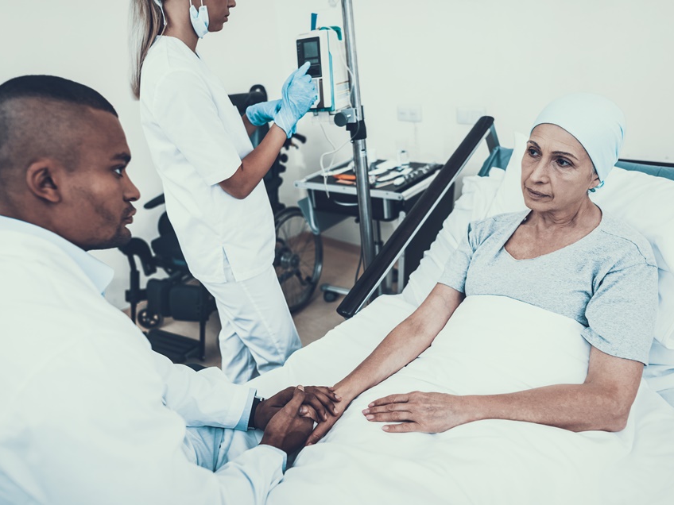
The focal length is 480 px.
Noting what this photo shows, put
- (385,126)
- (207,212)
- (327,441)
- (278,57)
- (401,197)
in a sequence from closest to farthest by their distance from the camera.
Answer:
(327,441) < (207,212) < (401,197) < (385,126) < (278,57)

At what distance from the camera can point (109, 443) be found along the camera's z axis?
61cm

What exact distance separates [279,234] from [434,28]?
1.41 meters

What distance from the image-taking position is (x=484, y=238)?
4.44 ft

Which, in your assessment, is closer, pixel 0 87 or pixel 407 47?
pixel 0 87

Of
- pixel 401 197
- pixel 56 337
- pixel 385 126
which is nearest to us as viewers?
pixel 56 337

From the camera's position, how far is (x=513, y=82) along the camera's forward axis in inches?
85.3

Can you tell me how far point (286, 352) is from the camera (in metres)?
1.75

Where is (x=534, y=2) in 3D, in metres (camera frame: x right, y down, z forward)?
(0.82, -1.03, 1.99)

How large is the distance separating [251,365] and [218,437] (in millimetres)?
753

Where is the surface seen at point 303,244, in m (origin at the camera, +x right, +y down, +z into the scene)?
(-0.25, -0.05, 3.45)

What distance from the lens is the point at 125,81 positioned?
2.64m

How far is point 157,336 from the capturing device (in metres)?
2.49

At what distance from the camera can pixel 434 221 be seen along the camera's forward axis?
2448mm

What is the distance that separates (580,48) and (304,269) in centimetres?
199

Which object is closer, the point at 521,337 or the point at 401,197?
the point at 521,337

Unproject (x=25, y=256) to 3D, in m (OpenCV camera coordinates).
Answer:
(-0.43, 0.01, 0.65)

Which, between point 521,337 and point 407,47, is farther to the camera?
point 407,47

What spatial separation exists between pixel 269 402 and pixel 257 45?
2.69 metres

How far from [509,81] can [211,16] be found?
140 cm

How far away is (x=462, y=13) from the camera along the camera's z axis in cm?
221

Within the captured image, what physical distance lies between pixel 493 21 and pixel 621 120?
4.05 feet

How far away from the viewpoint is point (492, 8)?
2114 mm
